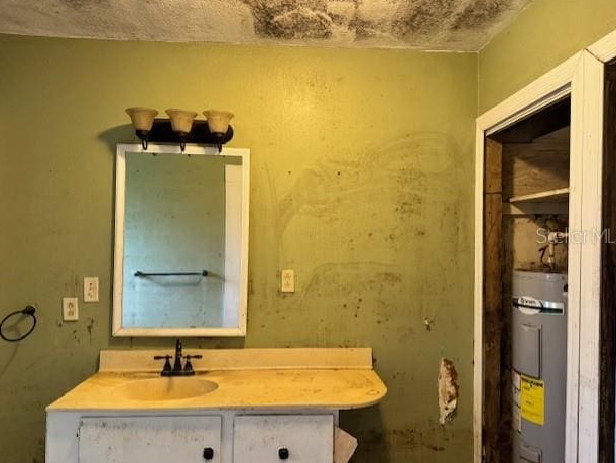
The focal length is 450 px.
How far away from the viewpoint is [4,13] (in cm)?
191

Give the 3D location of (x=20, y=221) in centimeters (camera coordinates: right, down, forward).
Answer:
(-134, -5, 209)

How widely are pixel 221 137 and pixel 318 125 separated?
0.47m

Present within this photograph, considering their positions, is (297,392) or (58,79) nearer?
(297,392)

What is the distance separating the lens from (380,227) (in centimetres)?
221

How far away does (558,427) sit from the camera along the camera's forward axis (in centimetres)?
180

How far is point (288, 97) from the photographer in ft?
7.19

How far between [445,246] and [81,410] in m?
1.72

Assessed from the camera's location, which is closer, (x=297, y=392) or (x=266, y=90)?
(x=297, y=392)

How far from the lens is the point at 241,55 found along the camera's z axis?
2.17 meters

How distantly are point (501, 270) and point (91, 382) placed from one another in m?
1.94

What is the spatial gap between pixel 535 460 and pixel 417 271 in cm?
94

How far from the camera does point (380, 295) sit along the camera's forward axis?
220 centimetres

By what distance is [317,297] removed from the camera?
219 cm

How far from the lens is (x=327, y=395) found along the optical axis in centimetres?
176

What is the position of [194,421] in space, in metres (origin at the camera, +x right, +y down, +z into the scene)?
(-0.42, 0.71, 1.66)

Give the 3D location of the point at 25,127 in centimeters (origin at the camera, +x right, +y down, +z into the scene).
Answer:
(-132, -48, 210)

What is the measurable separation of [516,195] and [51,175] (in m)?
2.22

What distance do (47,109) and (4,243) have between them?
0.66 meters

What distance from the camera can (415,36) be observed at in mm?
2086
